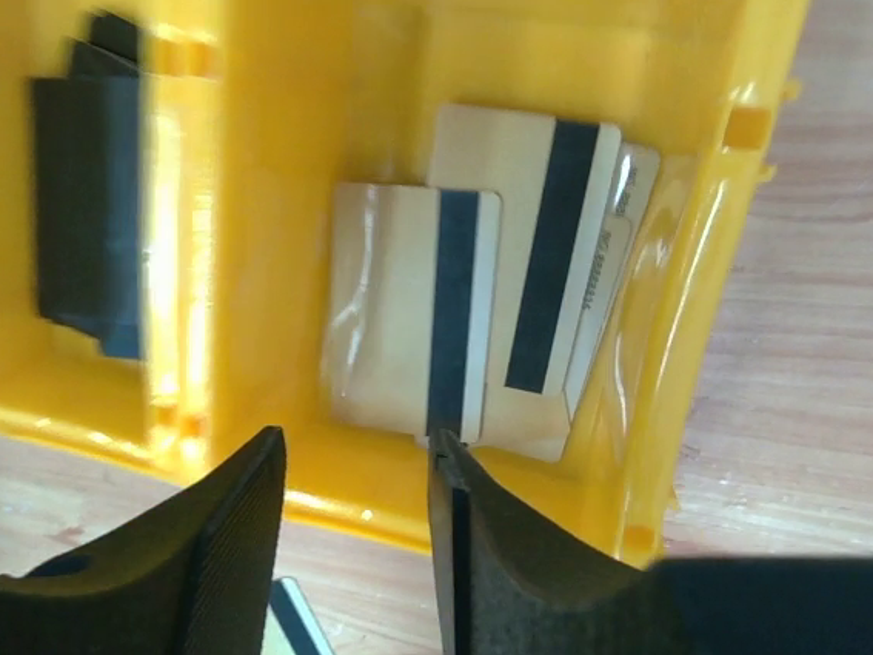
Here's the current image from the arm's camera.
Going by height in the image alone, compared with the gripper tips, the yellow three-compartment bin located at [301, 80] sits higher.
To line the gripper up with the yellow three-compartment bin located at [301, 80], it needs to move 17mm to the left.
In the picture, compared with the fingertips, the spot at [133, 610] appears lower.
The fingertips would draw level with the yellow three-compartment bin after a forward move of 93mm.
